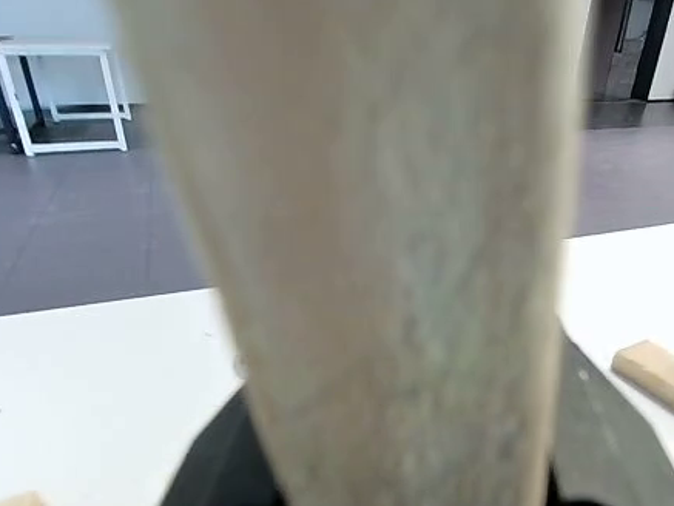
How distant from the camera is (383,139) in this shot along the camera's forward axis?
0.040 m

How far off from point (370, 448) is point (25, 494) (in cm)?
29.6

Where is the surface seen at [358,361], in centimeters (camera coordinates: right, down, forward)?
(0.2, 1.1, 4.8)

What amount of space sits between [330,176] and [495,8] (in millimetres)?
19

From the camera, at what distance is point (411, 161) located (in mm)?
40

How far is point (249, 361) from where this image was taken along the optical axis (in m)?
0.050

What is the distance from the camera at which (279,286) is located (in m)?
0.046

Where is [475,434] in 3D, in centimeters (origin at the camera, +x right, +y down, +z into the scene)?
(1.5, 2.0, 4.9)

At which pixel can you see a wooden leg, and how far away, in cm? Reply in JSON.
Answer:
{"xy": [372, 196], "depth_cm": 4.2}

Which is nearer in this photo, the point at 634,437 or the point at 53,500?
the point at 634,437

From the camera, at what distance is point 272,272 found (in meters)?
0.045

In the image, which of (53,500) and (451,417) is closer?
(451,417)

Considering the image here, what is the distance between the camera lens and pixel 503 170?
0.041m

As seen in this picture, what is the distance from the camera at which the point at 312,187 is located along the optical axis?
42mm

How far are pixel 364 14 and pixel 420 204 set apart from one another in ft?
0.051

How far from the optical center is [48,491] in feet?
0.897

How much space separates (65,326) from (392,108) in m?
0.445
